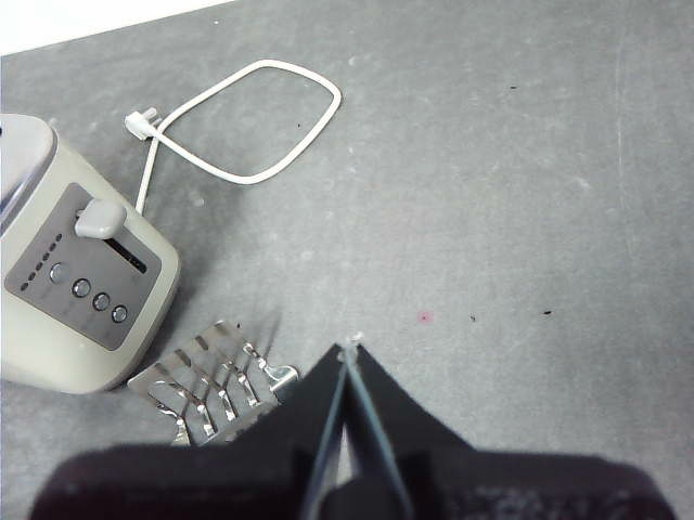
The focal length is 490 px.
required lateral move for the rack at x=211, y=379: left
the lever at x=101, y=219 lateral displacement (millimetres; count right as positive): -168
tool-frame up/down offset to the rack at x=211, y=379 (millimetres; use signs: + is down): 154
